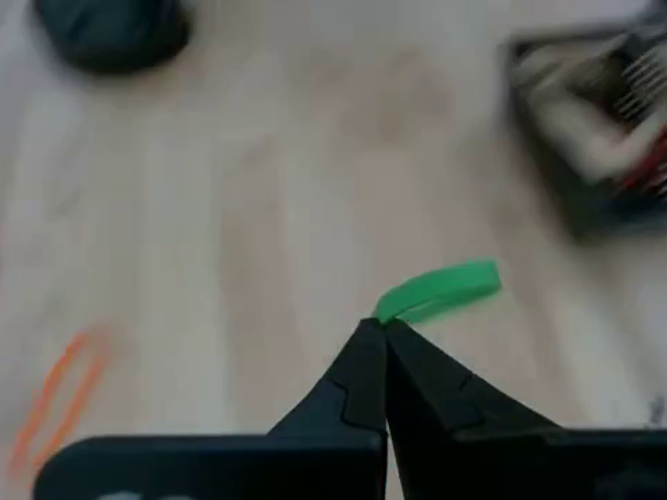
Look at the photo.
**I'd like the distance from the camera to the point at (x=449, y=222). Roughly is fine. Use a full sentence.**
The point at (x=449, y=222) appears at a camera distance of 302 mm.

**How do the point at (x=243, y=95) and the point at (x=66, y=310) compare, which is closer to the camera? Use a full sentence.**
Checking the point at (x=243, y=95) against the point at (x=66, y=310), the one with less depth is the point at (x=66, y=310).

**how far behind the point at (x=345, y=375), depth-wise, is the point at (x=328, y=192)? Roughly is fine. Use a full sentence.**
Measured from the camera, the point at (x=328, y=192) sits behind the point at (x=345, y=375) by 240 mm.

